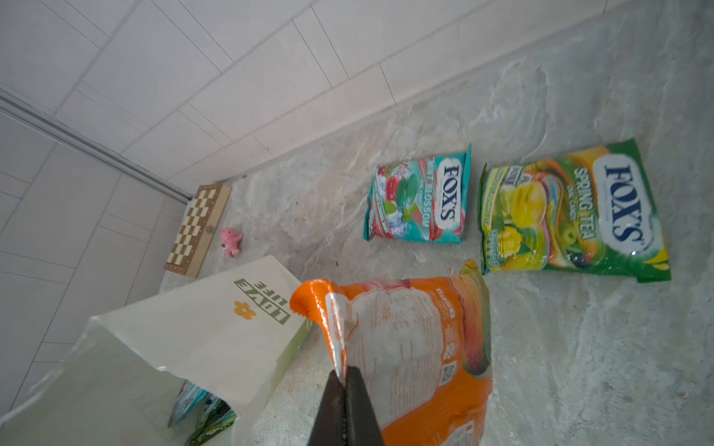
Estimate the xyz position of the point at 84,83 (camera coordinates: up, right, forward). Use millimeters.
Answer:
(302, -526, 512)

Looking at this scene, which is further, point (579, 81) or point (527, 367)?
point (579, 81)

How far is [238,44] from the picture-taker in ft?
1.423

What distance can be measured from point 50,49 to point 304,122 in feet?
1.511

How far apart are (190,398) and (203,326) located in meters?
0.177

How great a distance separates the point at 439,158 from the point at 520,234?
0.489 ft

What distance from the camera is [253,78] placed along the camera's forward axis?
48.4cm

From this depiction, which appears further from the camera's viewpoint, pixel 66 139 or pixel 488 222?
pixel 66 139

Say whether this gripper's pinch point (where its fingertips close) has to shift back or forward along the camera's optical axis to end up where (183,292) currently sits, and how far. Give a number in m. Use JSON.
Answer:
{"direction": "forward", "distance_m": 0.135}

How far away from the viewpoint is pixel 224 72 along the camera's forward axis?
0.478m

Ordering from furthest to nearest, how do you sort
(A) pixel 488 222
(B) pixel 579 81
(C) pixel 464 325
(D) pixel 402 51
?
(D) pixel 402 51, (B) pixel 579 81, (A) pixel 488 222, (C) pixel 464 325

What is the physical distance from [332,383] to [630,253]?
0.995 feet

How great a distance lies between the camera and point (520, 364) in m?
0.257

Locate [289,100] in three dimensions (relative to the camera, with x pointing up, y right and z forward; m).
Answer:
(0.273, -0.113, 0.522)

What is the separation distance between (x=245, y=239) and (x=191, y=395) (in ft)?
1.060

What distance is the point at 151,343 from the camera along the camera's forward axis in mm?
170

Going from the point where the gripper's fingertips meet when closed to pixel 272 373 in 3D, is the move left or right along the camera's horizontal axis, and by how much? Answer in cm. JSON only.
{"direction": "left", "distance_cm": 6.0}

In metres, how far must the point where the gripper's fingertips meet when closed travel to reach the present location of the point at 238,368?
0.136

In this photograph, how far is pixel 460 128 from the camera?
0.392 metres

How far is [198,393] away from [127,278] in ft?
1.885

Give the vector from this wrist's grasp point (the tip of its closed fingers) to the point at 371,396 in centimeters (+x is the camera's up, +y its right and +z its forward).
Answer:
(-0.3, 1.1, -0.2)

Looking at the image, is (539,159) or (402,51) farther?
(402,51)

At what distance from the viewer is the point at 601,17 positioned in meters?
0.353

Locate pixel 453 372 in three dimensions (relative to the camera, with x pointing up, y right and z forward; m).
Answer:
(-0.060, 0.053, 0.121)

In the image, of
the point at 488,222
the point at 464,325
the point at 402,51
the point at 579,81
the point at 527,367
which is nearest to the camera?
the point at 464,325

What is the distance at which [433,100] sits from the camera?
440 millimetres

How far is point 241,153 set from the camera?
666 millimetres
